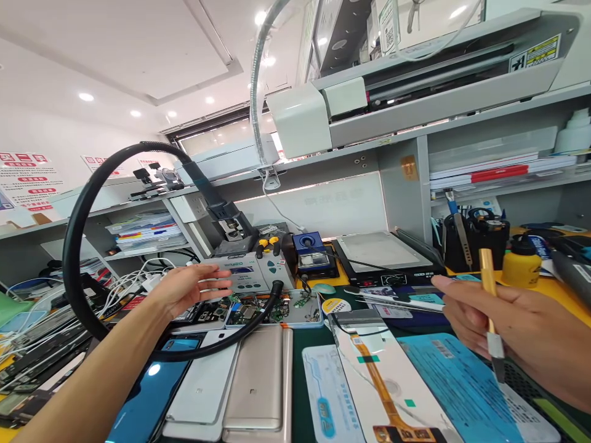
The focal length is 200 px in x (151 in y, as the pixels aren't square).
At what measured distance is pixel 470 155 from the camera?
0.399 m

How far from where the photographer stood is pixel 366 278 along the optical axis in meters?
0.404

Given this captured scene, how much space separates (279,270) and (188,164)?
1.070 feet

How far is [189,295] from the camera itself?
0.952 feet

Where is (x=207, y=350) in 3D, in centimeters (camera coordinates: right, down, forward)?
(-14.3, 27.9, 30.1)

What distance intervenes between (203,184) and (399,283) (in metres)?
0.446

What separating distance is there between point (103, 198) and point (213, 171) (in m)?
0.301

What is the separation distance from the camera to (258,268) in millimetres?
405

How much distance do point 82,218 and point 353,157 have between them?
0.588 m

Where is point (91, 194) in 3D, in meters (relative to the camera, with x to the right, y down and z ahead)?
(-0.276, -0.049, 0.223)

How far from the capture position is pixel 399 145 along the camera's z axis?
435mm

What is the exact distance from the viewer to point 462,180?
411mm

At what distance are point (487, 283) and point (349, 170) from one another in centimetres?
45.5

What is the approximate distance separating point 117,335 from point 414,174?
55.5cm

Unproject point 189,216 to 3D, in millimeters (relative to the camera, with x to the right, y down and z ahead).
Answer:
(-257, -17, 440)

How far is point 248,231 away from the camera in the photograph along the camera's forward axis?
1.509 ft

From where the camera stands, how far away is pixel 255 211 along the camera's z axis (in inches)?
26.00

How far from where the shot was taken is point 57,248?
719mm
